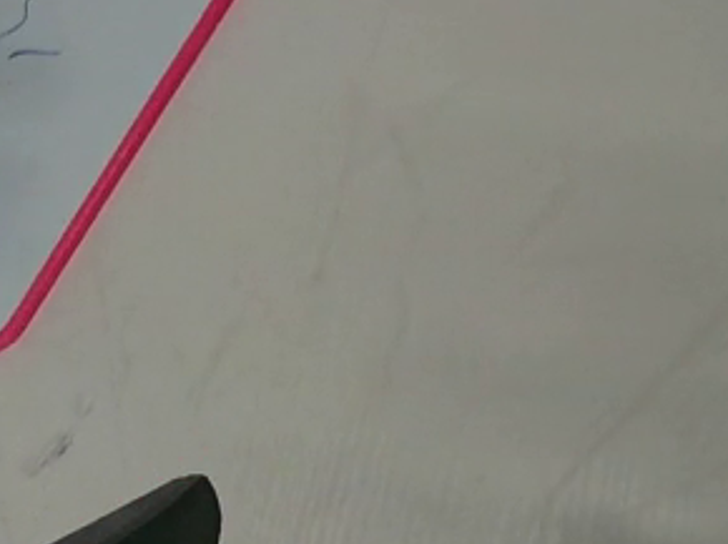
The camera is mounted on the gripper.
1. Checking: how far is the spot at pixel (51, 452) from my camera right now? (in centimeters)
42.0
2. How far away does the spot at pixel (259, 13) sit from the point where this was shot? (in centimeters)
44.6
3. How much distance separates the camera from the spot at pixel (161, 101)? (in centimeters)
45.1
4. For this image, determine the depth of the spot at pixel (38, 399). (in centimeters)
43.0
